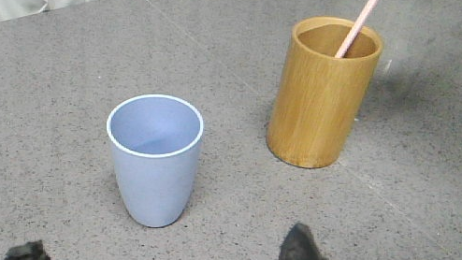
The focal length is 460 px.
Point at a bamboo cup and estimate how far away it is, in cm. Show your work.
Pixel: (323, 87)
Edge pixels: (295, 165), (343, 19)
Size in pixels = √((343 − 295)² + (165 − 19)²) = 154 px
Physical size ≈ 15.0 cm
Depth = focal length × physical size / size in pixels = 460 × 15.0 / 154 = 44.8 cm
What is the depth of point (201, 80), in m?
0.60
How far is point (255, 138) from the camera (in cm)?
51.9
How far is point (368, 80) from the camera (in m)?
0.42
